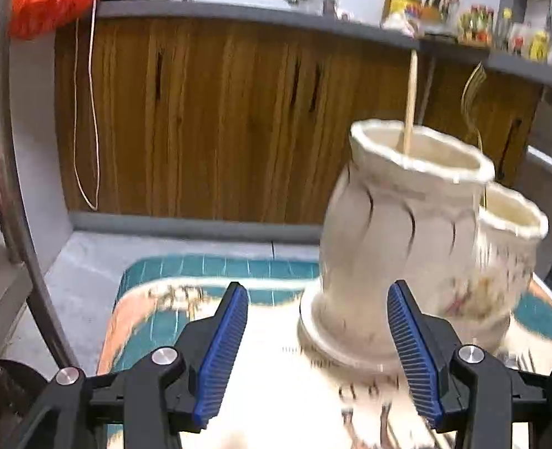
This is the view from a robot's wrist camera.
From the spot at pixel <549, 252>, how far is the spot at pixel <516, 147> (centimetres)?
24.6 centimetres

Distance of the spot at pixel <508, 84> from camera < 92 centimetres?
Yes

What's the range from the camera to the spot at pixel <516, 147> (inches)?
23.8 inches

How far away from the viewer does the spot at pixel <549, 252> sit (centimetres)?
51.6 centimetres

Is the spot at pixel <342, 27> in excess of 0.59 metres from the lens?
Yes

